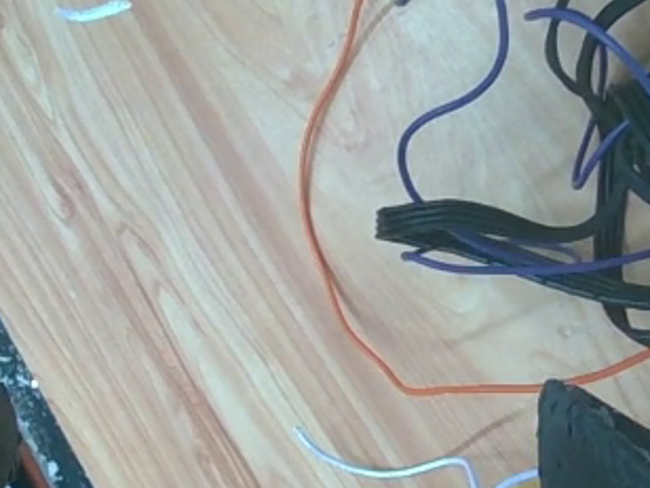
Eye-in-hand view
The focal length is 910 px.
Operator: Of the two, the point at (58, 136) and the point at (638, 273), which one is farther back? Use a full sentence.
Robot: Between the point at (58, 136) and the point at (638, 273), the greater distance from the camera belongs to the point at (58, 136).
Operator: The point at (427, 51) is how far from the camera? Use a full sentence.
Robot: The camera sees the point at (427, 51) at a depth of 10.2 inches.
Operator: how far apart the point at (58, 136) and the point at (7, 64)
Use a full sentence.
Robot: Between the point at (58, 136) and the point at (7, 64), the distance is 1.4 inches.
Operator: Could you tell me how far apart the point at (342, 201) and the point at (123, 294) really are? Use a full sentence.
Robot: The point at (342, 201) and the point at (123, 294) sit about 3.7 inches from each other.
